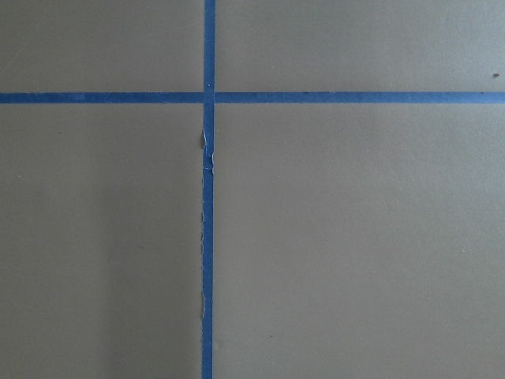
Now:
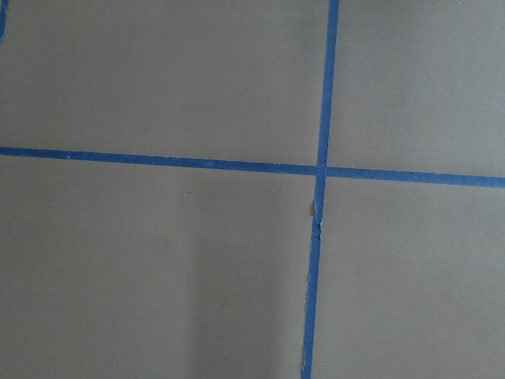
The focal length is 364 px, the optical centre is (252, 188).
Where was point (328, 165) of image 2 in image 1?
[216, 90]
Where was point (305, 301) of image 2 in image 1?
[201, 242]
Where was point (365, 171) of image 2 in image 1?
[257, 94]
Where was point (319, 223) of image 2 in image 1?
[211, 155]
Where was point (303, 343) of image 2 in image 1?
[202, 288]
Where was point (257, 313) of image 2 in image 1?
[150, 262]
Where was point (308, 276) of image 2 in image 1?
[203, 215]
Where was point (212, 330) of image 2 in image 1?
[101, 285]
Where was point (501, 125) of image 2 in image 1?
[396, 34]
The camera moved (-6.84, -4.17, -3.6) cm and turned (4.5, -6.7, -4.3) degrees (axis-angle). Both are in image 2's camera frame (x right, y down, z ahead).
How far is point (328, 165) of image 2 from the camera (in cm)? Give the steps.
Same point in image 1: (216, 90)
Lens distortion: small
With the camera's turn undone = (216, 90) rotated by (-4.5, 6.7, 4.3) degrees = (265, 120)
Disparity in x = 265 − 328 = -63 px
Pixels from centre = 265 − 252 = 13 px
Depth = (focal length × move right − pixels from centre × move ahead) / disparity = (364 × (-6.84) − 13 × (-3.6)) / (-63) = (-2489.76 − (-46.8)) / (-63) = -2442.96 / (-63) = 38.8 cm
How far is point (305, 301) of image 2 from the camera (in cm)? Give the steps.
Same point in image 1: (201, 242)
Lens distortion: small
With the camera's turn undone = (201, 242) rotated by (-4.5, 6.7, 4.3) degrees = (238, 268)
Disparity in x = 238 − 305 = -67 px
Pixels from centre = 238 − 252 = -14 px
Depth = (focal length × move right − pixels from centre × move ahead) / disparity = (364 × (-6.84) − (-14) × (-3.6)) / (-67) = (-2489.76 − 50.4) / (-67) = -2540.16 / (-67) = 37.9 cm
